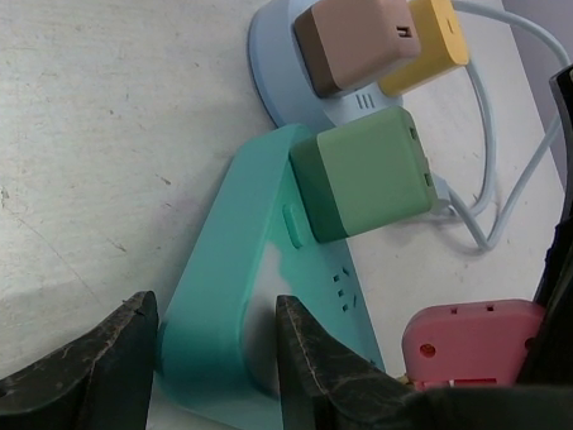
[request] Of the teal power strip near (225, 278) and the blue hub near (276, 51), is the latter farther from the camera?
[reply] yes
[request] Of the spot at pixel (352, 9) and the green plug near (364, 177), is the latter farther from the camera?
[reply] no
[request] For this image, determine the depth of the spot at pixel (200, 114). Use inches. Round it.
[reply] 9
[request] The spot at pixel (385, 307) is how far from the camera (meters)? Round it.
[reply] 0.29
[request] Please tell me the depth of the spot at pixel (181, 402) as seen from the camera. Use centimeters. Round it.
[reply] 14
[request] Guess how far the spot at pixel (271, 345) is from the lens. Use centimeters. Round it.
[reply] 15
